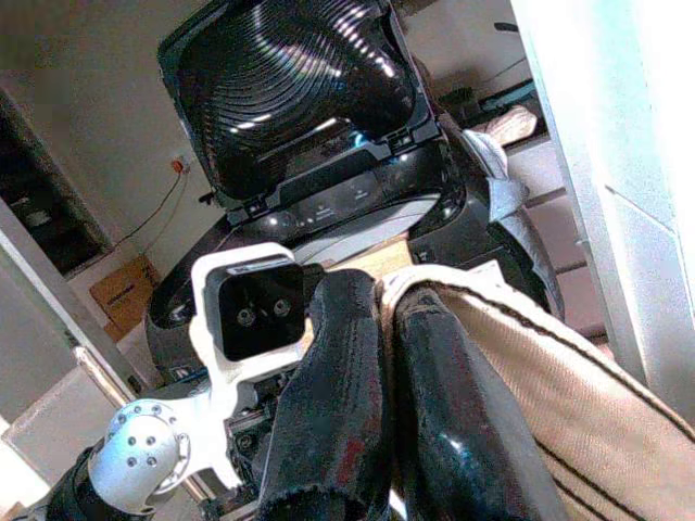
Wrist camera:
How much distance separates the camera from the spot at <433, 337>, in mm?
69 mm.

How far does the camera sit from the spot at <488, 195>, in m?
0.512 m.

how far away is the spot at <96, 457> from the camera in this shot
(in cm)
25.4 cm.

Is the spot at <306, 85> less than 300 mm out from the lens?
No.

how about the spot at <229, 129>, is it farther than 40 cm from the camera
Yes.

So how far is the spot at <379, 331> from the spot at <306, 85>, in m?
0.763 m.

